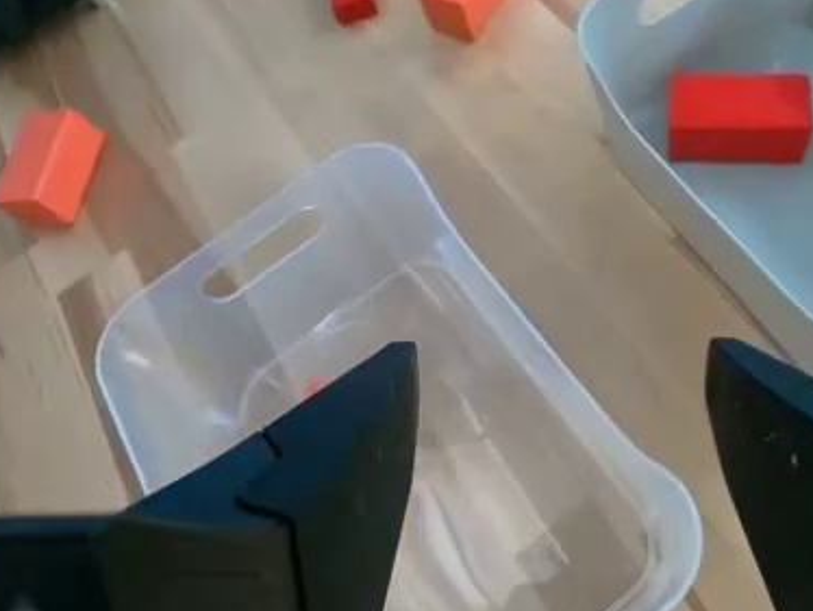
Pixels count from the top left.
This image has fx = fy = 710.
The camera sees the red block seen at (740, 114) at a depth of 307 millimetres.
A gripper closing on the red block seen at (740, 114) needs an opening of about 38 millimetres.
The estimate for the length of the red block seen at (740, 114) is 59 millimetres.
